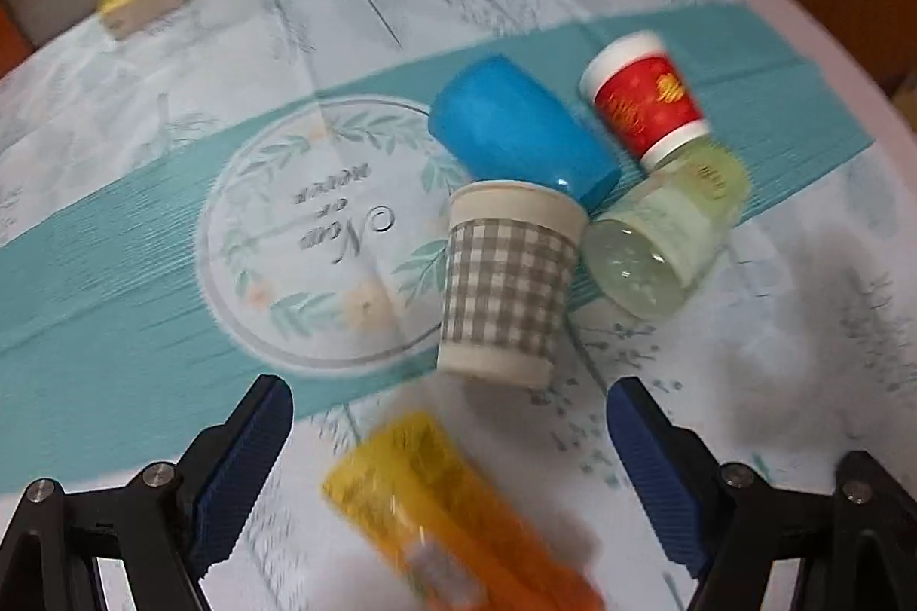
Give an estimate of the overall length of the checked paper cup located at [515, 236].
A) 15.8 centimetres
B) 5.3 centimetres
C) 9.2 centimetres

C)

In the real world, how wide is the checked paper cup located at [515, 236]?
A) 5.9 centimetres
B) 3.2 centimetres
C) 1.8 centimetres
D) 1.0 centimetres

A)

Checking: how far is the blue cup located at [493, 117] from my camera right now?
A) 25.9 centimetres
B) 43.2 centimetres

A)

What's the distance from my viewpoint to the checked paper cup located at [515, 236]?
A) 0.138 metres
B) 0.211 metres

B)

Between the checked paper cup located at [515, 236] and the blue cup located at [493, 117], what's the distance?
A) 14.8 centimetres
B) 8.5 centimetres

B)

